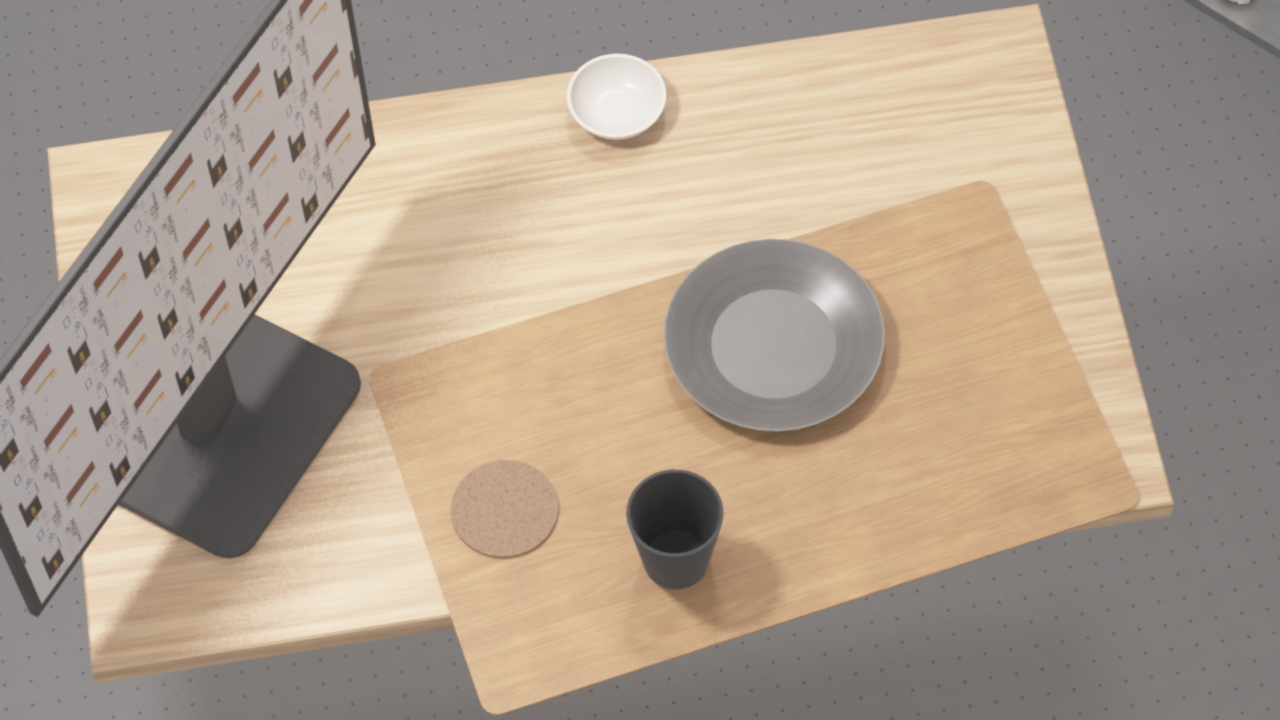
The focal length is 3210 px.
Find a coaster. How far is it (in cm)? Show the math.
Location: (504, 509)
Edges: (451, 509), (557, 509)
Apparent size = 557 − 451 = 106 px
Real size ≈ 9.4 cm
Depth = focal length × real size / apparent size = 3210 × 9.4 / 106 = 284.7 cm
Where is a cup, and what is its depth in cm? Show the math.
Location: (675, 526)
Edges: (652, 580), (689, 471)
Apparent size = √((689 − 652)² + (580 − 471)²) = 115 px
Real size ≈ 10.1 cm
Depth = focal length × real size / apparent size = 3210 × 10.1 / 115 = 281.9 cm
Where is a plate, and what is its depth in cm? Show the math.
Location: (774, 334)
Edges: (664, 328), (883, 340)
Apparent size = √((883 − 664)² + (340 − 328)²) = 219 px
Real size ≈ 19.7 cm
Depth = focal length × real size / apparent size = 3210 × 19.7 / 219 = 288.8 cm
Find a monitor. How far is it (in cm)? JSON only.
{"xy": [178, 323], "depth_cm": 267.2}
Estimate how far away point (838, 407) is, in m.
2.86
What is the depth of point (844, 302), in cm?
292.1
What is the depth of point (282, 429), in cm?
287.5
